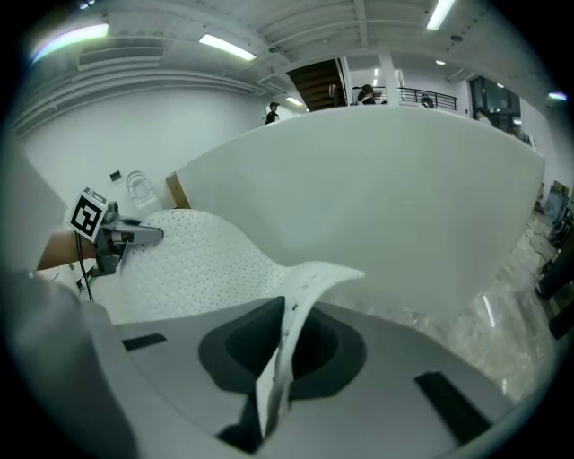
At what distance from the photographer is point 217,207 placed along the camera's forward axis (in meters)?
0.581

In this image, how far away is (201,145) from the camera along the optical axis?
237.6cm

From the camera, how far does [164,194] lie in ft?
6.346

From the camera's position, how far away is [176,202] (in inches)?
83.06

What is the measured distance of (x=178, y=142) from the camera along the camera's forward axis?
1.951 meters

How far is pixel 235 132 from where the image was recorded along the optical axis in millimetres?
3056

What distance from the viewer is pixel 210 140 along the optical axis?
2.520 m

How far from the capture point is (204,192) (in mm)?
573
